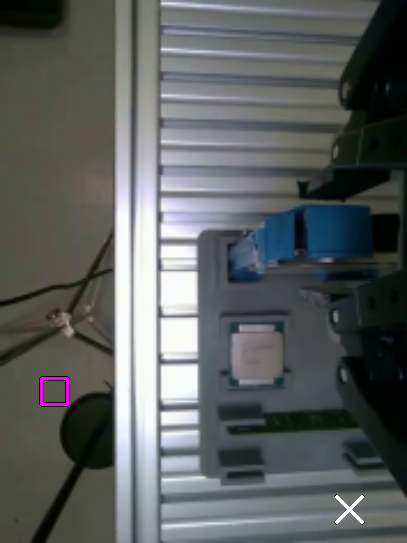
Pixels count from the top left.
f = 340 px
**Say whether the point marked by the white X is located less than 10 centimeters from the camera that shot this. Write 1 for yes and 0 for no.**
0

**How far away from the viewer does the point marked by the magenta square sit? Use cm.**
106.4

